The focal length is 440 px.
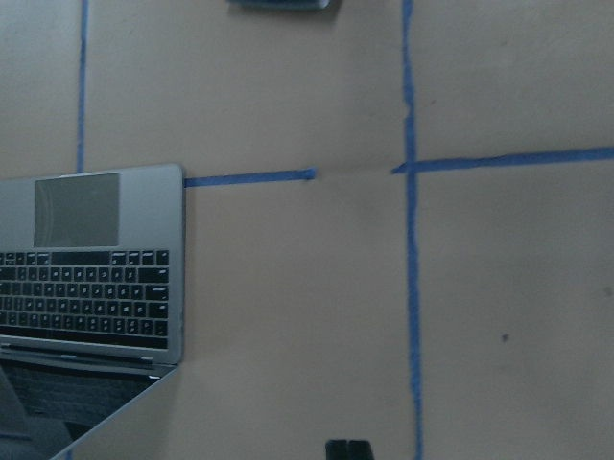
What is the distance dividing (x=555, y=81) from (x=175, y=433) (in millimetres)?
484

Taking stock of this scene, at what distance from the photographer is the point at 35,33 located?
588 millimetres

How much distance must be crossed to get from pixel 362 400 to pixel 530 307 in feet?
0.53

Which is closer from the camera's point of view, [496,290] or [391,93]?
[496,290]

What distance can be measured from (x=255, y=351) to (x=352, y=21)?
33.3cm

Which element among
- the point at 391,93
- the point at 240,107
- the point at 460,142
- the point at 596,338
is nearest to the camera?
the point at 596,338

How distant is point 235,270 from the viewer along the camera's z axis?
44.9cm

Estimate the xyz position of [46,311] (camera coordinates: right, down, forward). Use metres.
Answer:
(-0.311, 0.099, 0.526)

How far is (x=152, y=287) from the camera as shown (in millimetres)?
474

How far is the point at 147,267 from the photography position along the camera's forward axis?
478mm

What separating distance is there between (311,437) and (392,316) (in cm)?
13.6

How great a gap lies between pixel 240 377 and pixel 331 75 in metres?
0.31

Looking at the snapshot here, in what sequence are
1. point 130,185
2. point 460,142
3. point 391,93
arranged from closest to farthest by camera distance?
point 460,142, point 391,93, point 130,185

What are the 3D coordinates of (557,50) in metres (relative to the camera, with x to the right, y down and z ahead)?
(0.203, -0.145, 0.360)

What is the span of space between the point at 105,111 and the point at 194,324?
0.28 metres

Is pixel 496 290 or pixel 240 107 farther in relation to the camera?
pixel 240 107

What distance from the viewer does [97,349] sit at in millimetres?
493

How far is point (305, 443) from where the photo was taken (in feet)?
1.34

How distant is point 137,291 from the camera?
48.0 cm

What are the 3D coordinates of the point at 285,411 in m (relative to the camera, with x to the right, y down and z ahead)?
(-0.021, 0.172, 0.417)

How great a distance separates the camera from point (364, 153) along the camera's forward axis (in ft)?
1.35

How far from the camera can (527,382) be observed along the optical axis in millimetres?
348

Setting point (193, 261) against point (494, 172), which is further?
point (193, 261)
